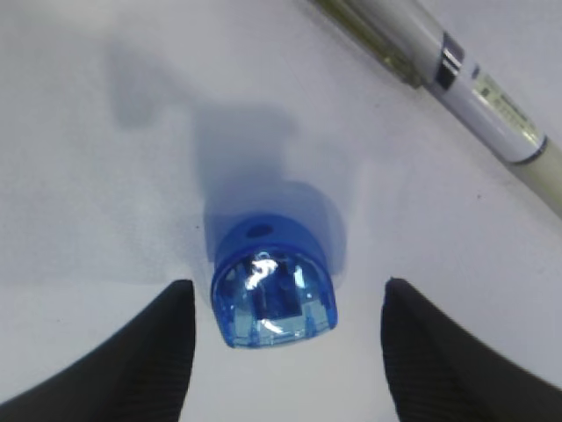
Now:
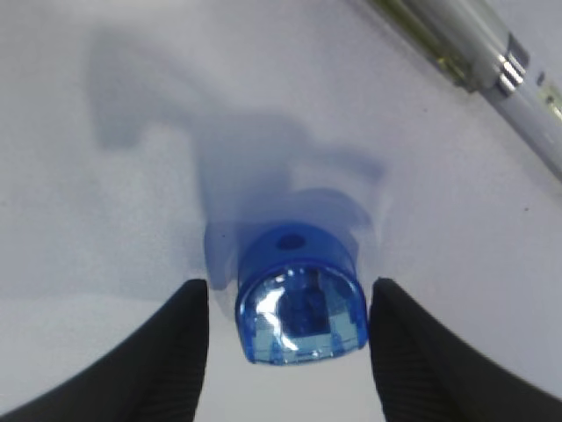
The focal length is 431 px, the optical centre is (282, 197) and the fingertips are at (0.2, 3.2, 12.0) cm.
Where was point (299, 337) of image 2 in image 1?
[274, 320]
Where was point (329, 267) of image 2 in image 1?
[296, 252]
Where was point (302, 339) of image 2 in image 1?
[277, 323]
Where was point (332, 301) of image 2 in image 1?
[302, 285]
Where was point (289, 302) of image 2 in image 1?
[263, 288]
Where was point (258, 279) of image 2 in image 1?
[230, 264]
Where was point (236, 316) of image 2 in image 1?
[212, 303]
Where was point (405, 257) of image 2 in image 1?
[377, 252]
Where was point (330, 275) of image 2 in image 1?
[298, 260]
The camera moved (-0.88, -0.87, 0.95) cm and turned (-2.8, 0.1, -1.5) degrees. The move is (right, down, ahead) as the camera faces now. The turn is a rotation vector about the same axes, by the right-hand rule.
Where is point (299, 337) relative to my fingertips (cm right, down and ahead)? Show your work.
Match in image 1: (274, 320)
Lens distortion: small
With the camera's turn undone = (274, 320) rotated by (2.8, -0.1, 1.5) degrees = (270, 297)
Disparity in y = 297 - 337 = -40 px
Pixels from centre = 297 - 197 = 100 px
Depth = (focal length × move down - pixels from centre × move ahead) / disparity = (431 × (-0.87) - 100 × 0.95) / (-40) = (-374.97 - 95) / (-40) = -469.97 / (-40) = 11.7 cm
Right of the camera = (x - centre x) × depth / focal length = (299 - 282) × 11.7 / 431 = 0.5 cm
Down from the camera = (y - centre y) × depth / focal length = (337 - 197) × 11.7 / 431 = 3.8 cm
From the fingertips = (right, down, depth) - fingertips = (0.5, 3.8, 11.7) - (0.2, 3.2, 12.0) = (0.3, 0.6, -0.3) cm
Is that point where the fingertips would close? yes
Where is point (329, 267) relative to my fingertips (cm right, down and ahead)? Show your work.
Match in image 1: (296, 252)
Lens distortion: small
With the camera's turn undone = (296, 252) rotated by (2.8, -0.1, 1.5) degrees = (294, 231)
Disparity in y = 231 - 267 = -36 px
Pixels from centre = 231 - 197 = 34 px
Depth = (focal length × move down - pixels from centre × move ahead) / disparity = (431 × (-0.87) - 34 × 0.95) / (-36) = (-374.97 - 32.3) / (-36) = -407.27 / (-36) = 11.3 cm
Right of the camera = (x - centre x) × depth / focal length = (329 - 282) × 11.3 / 431 = 1.2 cm
Down from the camera = (y - centre y) × depth / focal length = (267 - 197) × 11.3 / 431 = 1.8 cm
From the fingertips = (right, down, depth) - fingertips = (1.2, 1.8, 11.3) - (0.2, 3.2, 12.0) = (1.0, -1.4, -0.7) cm
Is that point where the fingertips would close? maybe
